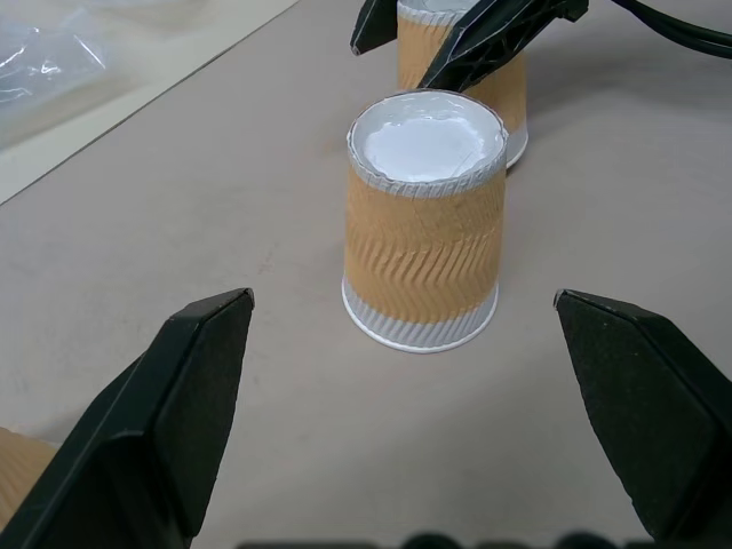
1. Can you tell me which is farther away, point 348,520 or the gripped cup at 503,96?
the gripped cup at 503,96
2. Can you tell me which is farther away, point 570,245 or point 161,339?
point 570,245
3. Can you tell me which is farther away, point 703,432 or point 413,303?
point 413,303
